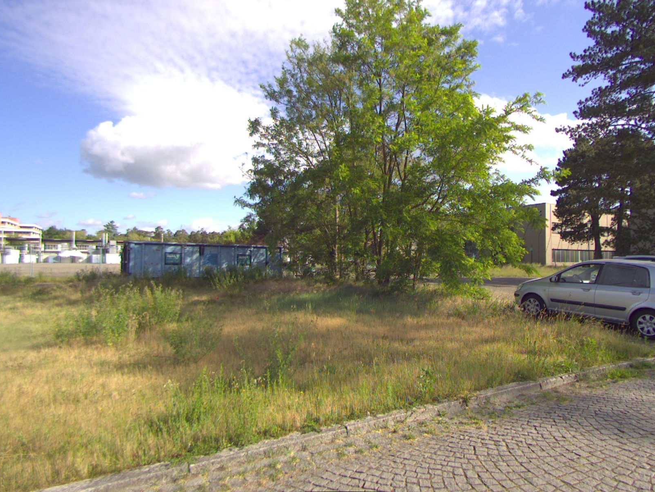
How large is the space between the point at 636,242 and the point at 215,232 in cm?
5475

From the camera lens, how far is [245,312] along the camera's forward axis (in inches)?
379

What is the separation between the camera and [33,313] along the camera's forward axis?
31.3 feet

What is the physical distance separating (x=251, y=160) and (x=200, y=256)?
450 cm

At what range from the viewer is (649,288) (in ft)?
25.1

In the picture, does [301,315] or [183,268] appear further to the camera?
[183,268]

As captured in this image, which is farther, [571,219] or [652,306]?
[571,219]

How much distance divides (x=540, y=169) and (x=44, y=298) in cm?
1495

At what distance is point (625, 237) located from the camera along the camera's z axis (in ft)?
142

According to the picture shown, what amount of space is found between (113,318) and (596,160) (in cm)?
2465

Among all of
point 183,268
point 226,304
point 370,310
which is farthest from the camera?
point 183,268

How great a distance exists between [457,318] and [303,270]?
9.30 metres

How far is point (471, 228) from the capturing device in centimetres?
1256

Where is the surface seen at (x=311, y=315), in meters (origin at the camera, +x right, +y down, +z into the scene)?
(-0.36, 1.49, 8.99)

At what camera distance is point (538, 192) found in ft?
29.1

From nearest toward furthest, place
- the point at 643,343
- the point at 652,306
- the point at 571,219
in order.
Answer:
1. the point at 643,343
2. the point at 652,306
3. the point at 571,219

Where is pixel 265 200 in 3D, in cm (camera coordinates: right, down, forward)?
(-246, -171, 1606)

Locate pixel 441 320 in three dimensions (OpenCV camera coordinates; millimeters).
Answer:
(2536, 1579, 8866)

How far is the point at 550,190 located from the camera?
5444 cm

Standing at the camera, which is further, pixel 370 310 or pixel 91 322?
pixel 370 310

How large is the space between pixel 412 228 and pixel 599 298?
4.31 metres

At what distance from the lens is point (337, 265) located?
14.7m

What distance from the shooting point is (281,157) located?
14.9 m
